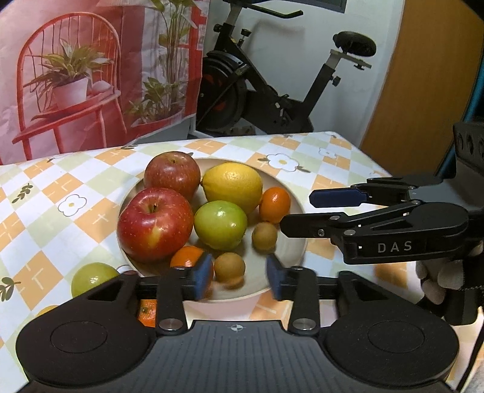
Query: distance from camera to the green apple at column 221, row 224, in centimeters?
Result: 19.0 centimeters.
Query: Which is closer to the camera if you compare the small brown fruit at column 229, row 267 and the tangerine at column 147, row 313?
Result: The tangerine.
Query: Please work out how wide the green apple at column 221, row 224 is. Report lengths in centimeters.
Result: 4.6 centimeters.
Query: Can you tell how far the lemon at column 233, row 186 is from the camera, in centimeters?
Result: 21.9 centimeters.
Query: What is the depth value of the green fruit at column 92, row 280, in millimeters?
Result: 132 millimeters.
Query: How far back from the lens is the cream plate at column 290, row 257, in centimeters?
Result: 20.4 centimeters.
